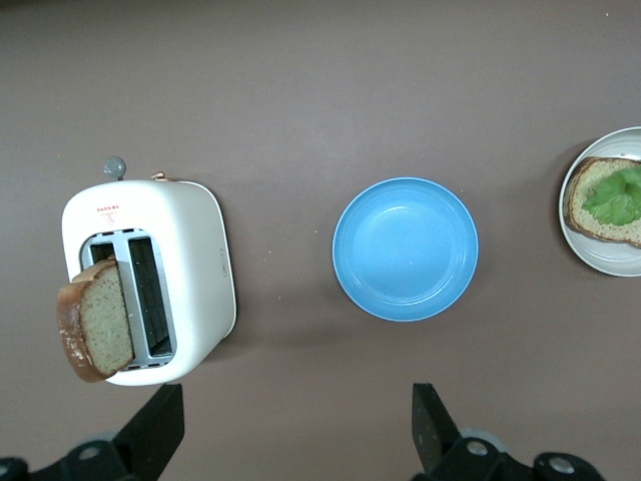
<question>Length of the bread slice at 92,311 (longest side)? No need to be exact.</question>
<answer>104 mm</answer>
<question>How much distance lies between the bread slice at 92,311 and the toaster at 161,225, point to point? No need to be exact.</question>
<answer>103 mm</answer>
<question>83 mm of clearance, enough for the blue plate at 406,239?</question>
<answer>Nope</answer>
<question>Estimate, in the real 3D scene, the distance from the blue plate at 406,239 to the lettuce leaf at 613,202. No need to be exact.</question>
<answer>271 mm</answer>
